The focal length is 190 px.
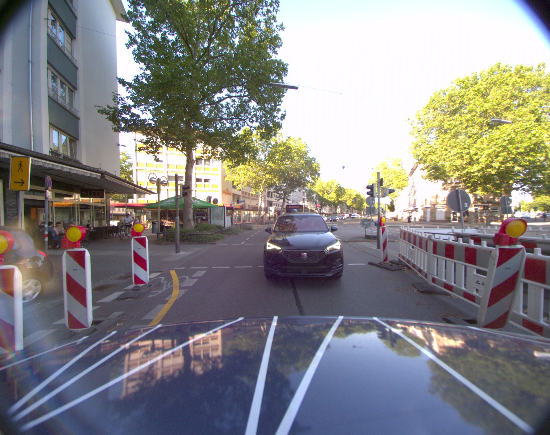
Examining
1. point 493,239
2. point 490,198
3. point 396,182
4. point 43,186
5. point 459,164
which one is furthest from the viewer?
point 396,182

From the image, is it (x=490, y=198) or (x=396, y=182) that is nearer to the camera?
(x=490, y=198)

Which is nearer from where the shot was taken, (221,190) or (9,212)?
(9,212)

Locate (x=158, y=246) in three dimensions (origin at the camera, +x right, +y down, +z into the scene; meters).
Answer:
(-6.51, 1.50, 10.66)

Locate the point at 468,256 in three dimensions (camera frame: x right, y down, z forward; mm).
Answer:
(2879, 547, 2888)

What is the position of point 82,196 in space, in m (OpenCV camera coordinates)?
(-12.25, -1.49, 12.22)

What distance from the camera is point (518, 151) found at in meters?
21.2

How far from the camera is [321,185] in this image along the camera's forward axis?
7382cm

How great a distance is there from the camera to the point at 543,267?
2036 mm

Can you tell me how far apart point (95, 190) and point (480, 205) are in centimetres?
5799

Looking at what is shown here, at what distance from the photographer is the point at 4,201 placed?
7885mm

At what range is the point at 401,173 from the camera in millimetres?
50135

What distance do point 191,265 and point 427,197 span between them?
52477 millimetres

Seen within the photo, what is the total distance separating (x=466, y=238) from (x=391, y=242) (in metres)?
2.34

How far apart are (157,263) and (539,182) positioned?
5031 cm

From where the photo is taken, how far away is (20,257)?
3418 millimetres

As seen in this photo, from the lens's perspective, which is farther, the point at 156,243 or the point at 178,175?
the point at 178,175

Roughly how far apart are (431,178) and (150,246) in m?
35.6

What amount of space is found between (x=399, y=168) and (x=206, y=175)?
47.6 metres

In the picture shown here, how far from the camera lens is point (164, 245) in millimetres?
10678

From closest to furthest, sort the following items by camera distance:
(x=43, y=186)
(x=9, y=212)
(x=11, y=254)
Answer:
(x=11, y=254)
(x=43, y=186)
(x=9, y=212)

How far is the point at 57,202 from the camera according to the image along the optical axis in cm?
1065

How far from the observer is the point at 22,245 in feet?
11.6
